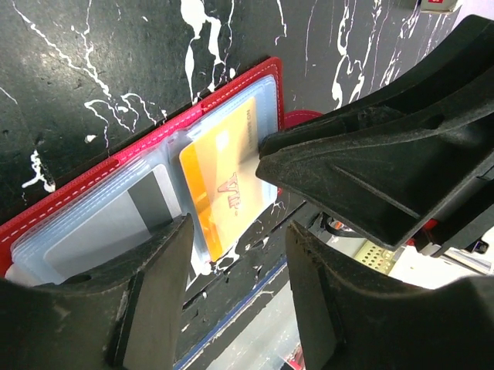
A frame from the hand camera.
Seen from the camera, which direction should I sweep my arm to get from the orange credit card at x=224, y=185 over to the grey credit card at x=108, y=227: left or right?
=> left
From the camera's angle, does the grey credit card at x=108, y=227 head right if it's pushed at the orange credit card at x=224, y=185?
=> yes
